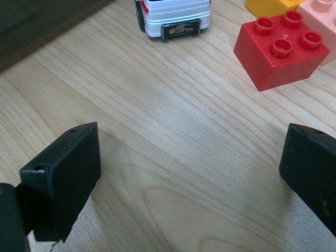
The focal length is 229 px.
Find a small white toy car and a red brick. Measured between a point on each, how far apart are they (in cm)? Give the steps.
Small white toy car: at (173, 16), depth ≈ 12.7 cm
Red brick: at (283, 49), depth ≈ 11.0 cm
Difference across the image ≈ 5.8 cm
Depth difference = 12.7 - 11.0 = 1.7 cm
Straight-line distance = √(difference across the image² + depth difference²) = √(5.8² + 1.7²) = 6.0 cm
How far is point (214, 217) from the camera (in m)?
0.09
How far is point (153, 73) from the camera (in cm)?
12.7
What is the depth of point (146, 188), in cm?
9.8
